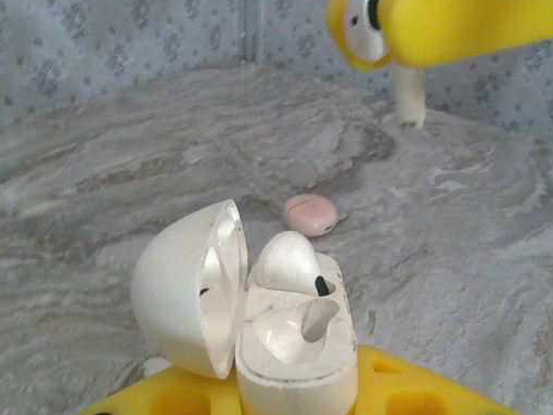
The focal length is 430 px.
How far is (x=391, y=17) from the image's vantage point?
0.080 metres

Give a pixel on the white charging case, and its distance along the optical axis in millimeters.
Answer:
(296,370), 63 millimeters

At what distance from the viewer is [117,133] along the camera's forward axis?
535mm

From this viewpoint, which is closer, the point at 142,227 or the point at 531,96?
the point at 142,227

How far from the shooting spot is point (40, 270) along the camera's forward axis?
1.086 ft

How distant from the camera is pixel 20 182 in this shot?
43.3 centimetres

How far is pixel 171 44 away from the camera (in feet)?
2.471

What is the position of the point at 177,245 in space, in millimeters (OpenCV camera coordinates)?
(-17, 6, 72)

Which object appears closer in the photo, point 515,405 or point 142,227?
point 515,405

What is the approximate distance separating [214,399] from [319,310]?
0.025 metres

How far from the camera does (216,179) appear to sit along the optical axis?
45.8 cm

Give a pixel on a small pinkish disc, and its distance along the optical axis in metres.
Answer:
(309,214), 0.380 metres

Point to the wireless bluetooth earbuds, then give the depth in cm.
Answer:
[290,261], 8.4 cm

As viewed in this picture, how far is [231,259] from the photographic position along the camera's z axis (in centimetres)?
8.7

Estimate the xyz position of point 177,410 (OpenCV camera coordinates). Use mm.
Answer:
(-16, 33, 69)

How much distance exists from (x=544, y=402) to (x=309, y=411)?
0.270 meters

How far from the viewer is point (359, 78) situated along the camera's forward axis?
80.9cm

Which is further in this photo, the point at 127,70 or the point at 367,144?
the point at 127,70

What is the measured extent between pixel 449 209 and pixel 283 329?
401 millimetres

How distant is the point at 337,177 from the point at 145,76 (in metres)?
0.428
